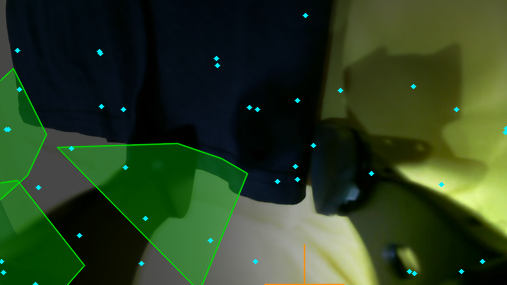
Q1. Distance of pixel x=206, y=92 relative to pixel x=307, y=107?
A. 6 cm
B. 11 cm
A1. A

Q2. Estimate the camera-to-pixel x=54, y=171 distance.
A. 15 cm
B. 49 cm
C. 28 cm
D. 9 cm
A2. C

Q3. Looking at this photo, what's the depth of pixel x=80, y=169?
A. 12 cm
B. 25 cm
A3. B

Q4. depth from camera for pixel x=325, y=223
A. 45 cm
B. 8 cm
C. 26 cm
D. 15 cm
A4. D

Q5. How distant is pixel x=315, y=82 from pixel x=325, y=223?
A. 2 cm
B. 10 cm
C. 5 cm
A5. B

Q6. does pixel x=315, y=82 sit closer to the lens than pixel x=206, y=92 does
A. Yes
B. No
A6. A

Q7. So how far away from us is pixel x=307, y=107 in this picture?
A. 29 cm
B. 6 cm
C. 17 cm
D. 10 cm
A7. D

